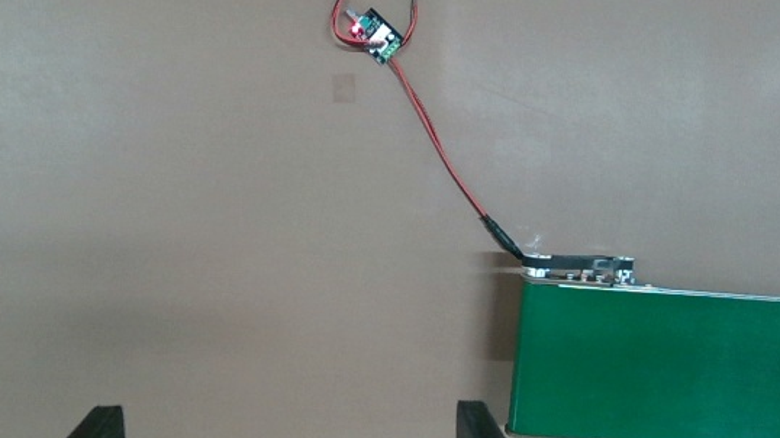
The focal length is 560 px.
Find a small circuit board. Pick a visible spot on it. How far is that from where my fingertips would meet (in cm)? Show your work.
Where the fingertips would meet: pixel (294, 416), depth ≈ 16.4 cm
Small circuit board: pixel (384, 41), depth ≈ 57.5 cm
Forward = object depth - fingertip depth = 57.5 - 16.4 = 41.1 cm
Right of the fingertips ≈ 6.7 cm
Down from the fingertips ≈ -22.8 cm
Distance = √(forward² + right² + down²) = √(41.1² + 6.7² + (-22.8)²) = 47.5 cm
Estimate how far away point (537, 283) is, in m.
0.534
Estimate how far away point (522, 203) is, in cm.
59.7
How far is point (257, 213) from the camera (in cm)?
59.3
